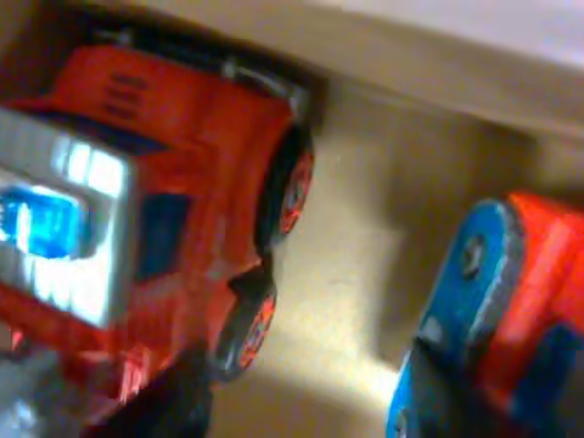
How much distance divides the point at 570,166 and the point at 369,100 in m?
0.058

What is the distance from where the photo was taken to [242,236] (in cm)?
8.7

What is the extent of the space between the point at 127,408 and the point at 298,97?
0.075 metres

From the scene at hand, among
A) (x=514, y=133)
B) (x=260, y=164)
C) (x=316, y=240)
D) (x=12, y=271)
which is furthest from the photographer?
(x=316, y=240)

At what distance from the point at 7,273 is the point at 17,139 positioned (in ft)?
0.071

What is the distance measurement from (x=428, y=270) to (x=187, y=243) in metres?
0.077

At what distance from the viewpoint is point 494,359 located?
7.7 cm

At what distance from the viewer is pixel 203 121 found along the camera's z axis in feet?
0.265

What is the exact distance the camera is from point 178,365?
0.077m

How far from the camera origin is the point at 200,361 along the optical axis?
85 millimetres

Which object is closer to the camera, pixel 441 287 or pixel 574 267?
pixel 574 267

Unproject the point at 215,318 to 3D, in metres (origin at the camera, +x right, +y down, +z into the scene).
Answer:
(-0.017, 0.022, 0.090)

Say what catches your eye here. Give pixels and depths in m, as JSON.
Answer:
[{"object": "red truck", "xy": [122, 231], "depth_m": 0.062}]

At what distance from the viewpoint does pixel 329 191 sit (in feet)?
0.401

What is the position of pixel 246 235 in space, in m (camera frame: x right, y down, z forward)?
(-0.010, 0.004, 0.088)

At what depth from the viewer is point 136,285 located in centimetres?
6.7

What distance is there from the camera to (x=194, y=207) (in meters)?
0.077

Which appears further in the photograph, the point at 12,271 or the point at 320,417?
the point at 320,417
